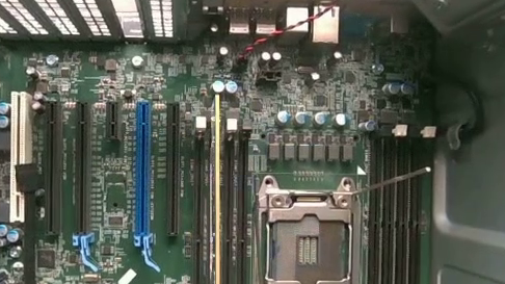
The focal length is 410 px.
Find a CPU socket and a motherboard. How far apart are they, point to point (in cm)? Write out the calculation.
CPU socket: at (308, 247), depth ~ 28.7 cm
Motherboard: at (204, 166), depth ~ 28.4 cm
Gap in the image plane ~ 9.2 cm
Depth gap = 28.7 - 28.4 = 0.3 cm
Distance = sqrt(gap in the image plane**2 + depth gap**2) = sqrt(9.2**2 + 0.3**2) = 9.2 cm
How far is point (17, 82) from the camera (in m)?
0.280
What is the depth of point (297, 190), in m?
0.286
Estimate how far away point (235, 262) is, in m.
0.285
